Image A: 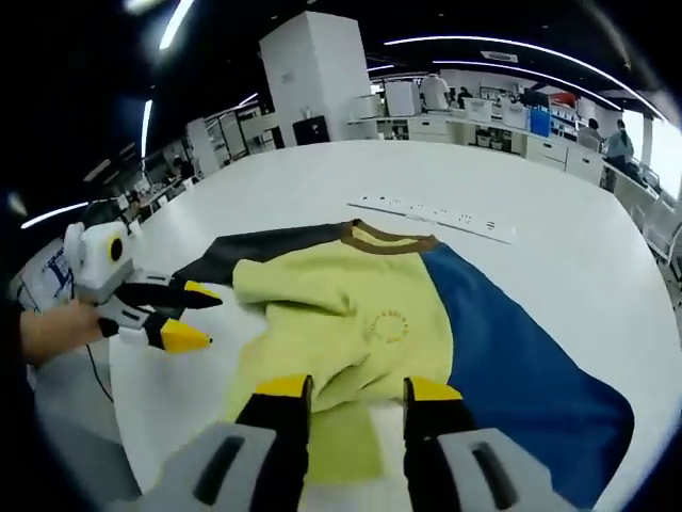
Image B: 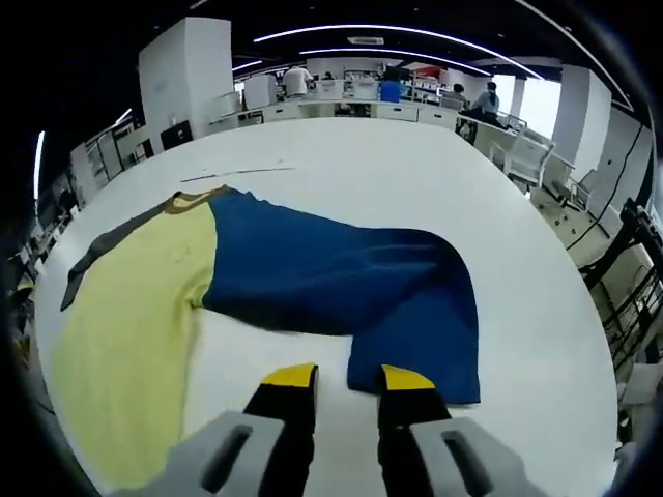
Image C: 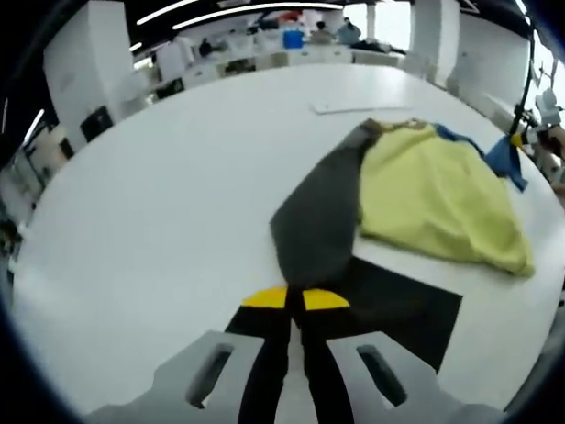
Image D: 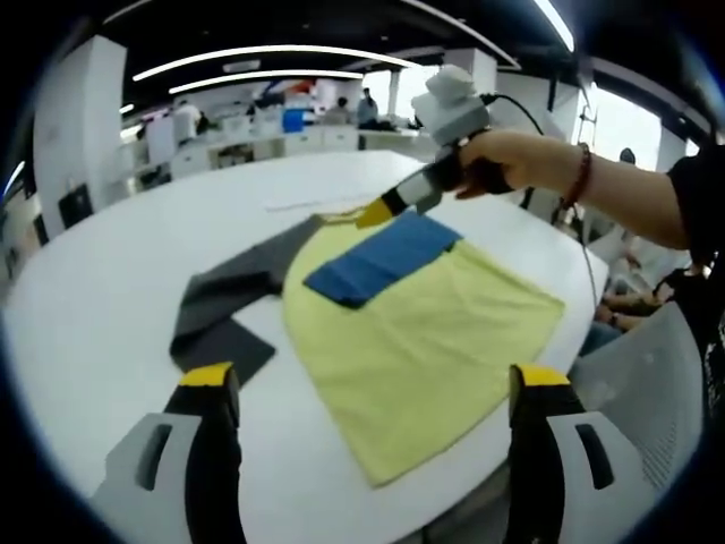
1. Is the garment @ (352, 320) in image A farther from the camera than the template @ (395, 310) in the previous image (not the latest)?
yes
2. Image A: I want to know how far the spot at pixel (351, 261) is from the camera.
about 27.5 cm
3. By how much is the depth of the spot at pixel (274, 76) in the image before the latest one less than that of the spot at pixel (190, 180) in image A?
55.2 cm
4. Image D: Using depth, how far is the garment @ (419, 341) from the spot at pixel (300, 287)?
about 16.3 cm
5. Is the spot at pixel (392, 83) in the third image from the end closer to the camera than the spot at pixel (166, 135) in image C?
no
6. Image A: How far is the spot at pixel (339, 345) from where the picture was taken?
about 19.4 cm
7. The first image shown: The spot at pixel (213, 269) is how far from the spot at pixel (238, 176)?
about 81.8 cm
